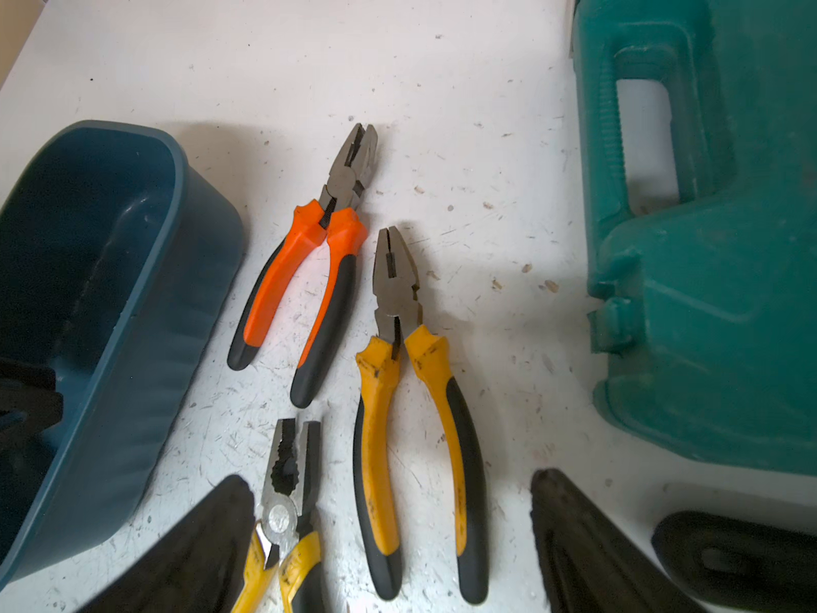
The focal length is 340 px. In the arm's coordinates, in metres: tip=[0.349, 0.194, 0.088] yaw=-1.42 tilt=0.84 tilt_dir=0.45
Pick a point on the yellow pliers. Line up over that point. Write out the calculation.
Yellow pliers: at (396, 279)
Going straight down, the gripper lands at: (437, 467)
Offset right in the picture ≈ -0.015 m
Offset up in the picture ≈ 0.087 m
Picture right, in the arm's axes = (cos(yaw), sin(yaw)) = (cos(-1.42), sin(-1.42)) = (0.150, -0.989)
Picture up, in the arm's axes = (-sin(yaw), cos(yaw)) = (0.989, 0.150)
Move = offset right × picture right + offset up × picture up = -0.015 × (0.150, -0.989) + 0.087 × (0.989, 0.150) = (0.084, 0.028) m
New position = tip + move = (0.349, 0.194) + (0.084, 0.028) = (0.433, 0.222) m
Distance to move = √(0.084² + 0.028²) = 0.089 m
Lined up before moving (within 0.02 m)? 0.089 ≥ 0.02, so no
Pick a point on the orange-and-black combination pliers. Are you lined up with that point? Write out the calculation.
Orange-and-black combination pliers: at (328, 220)
Going straight down, the gripper lands at: (437, 467)
Offset right in the picture ≈ -0.061 m
Offset up in the picture ≈ 0.133 m
Picture right, in the arm's axes = (cos(yaw), sin(yaw)) = (cos(-1.42), sin(-1.42)) = (0.150, -0.989)
Picture up, in the arm's axes = (-sin(yaw), cos(yaw)) = (0.989, 0.150)
Move = offset right × picture right + offset up × picture up = -0.061 × (0.150, -0.989) + 0.133 × (0.989, 0.150) = (0.122, 0.080) m
New position = tip + move = (0.349, 0.194) + (0.122, 0.080) = (0.471, 0.274) m
Distance to move = √(0.122² + 0.080²) = 0.146 m
Lined up (within 0.02 m)? 0.146 ≥ 0.02, so no
